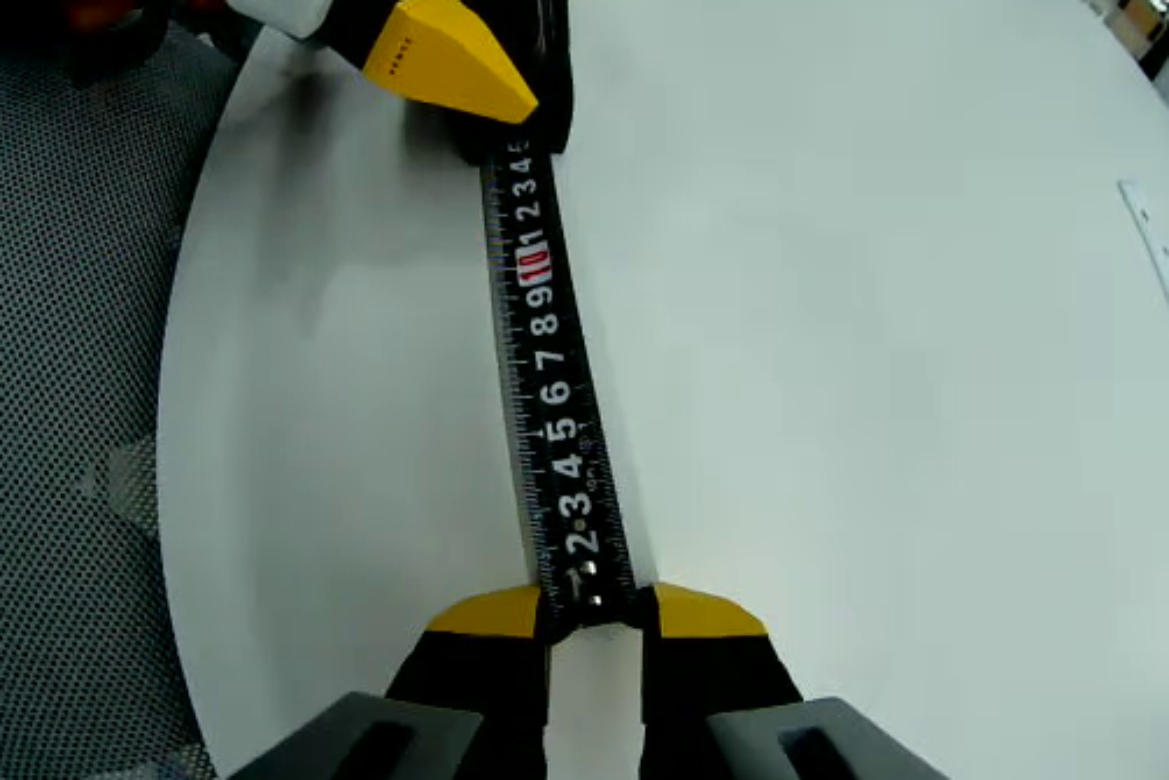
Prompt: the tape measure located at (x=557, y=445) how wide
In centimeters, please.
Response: 2.2

